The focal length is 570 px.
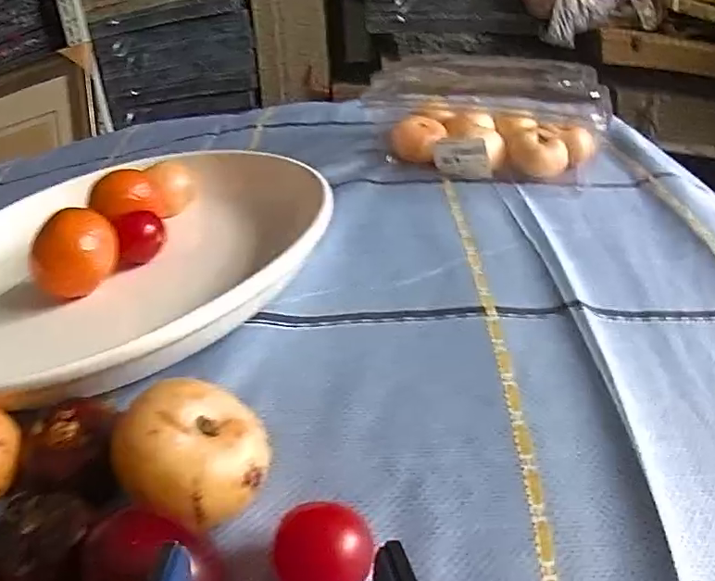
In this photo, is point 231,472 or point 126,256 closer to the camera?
point 231,472

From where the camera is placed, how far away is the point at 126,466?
5.79 inches

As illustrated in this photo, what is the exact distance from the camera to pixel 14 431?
171 millimetres

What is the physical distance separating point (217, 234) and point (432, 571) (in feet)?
0.771

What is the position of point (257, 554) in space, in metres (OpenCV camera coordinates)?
(-0.028, 0.077, 0.152)

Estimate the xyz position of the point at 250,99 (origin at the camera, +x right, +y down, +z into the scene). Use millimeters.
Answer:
(-242, -472, 1319)

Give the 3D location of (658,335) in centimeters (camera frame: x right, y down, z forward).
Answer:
(13.7, 1.3, 23.2)

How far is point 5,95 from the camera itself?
1.176 meters

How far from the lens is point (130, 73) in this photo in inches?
50.06

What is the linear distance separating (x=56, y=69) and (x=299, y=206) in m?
1.217

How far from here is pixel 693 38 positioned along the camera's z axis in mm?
1035

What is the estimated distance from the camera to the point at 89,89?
3.972 ft

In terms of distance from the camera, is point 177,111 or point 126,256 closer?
point 126,256

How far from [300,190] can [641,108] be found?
115.1 cm

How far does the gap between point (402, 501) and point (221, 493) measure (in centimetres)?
5.7

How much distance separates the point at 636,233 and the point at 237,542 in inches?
11.30

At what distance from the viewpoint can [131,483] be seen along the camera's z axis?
146mm

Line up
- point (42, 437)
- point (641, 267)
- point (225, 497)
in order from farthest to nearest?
1. point (641, 267)
2. point (42, 437)
3. point (225, 497)

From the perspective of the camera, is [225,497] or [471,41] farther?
[471,41]

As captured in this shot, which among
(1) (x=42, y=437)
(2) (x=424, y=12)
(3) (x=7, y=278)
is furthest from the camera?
(2) (x=424, y=12)

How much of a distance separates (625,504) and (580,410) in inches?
1.74

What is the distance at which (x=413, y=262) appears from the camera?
29.4 centimetres

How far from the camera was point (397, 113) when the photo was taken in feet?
1.359
